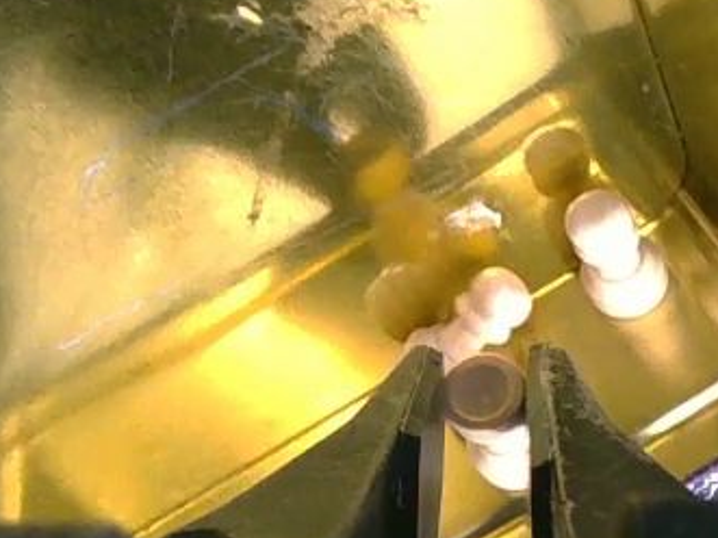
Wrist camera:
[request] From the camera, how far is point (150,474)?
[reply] 17.7 cm.
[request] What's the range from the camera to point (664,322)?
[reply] 15.9 cm.
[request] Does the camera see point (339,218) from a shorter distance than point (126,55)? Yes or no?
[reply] No.
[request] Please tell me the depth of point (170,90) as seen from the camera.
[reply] 13.3 cm.
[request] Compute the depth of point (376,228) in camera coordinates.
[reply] 16.8 cm.
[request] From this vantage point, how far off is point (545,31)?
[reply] 14.5 cm.
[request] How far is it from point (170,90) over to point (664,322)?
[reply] 8.9 cm.
